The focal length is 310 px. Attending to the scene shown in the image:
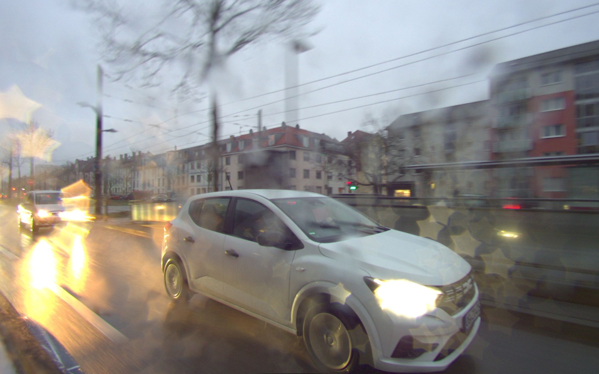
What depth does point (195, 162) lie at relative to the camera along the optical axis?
240 ft

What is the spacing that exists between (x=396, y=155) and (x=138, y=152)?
35.7m

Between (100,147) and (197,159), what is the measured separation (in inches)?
2177

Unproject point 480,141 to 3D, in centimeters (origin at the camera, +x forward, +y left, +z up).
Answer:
(4015, -2400, 554)

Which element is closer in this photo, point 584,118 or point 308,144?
point 584,118

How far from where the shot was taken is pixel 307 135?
62872 mm

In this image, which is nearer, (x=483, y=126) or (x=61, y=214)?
(x=61, y=214)

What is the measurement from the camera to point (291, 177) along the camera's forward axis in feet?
23.0

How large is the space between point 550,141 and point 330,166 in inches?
868

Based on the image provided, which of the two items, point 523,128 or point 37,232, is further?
point 523,128

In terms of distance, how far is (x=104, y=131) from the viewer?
694 inches

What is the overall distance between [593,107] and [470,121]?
39.5 ft

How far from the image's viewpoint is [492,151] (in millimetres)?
34473

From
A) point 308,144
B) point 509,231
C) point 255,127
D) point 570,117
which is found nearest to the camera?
point 509,231

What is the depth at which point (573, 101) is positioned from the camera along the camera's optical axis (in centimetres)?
3007

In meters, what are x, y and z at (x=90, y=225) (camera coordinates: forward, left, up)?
(14.26, 9.34, -1.76)

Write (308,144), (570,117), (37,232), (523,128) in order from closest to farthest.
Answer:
(37,232)
(570,117)
(523,128)
(308,144)

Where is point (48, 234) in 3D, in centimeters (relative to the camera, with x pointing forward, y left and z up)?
(1285, 1017, -194)

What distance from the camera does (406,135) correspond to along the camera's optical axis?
154 ft

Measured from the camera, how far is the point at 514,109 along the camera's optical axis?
34.2m

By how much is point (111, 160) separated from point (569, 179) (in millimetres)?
20954

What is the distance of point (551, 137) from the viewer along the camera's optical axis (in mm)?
31156

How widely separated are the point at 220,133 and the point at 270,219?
6383 mm
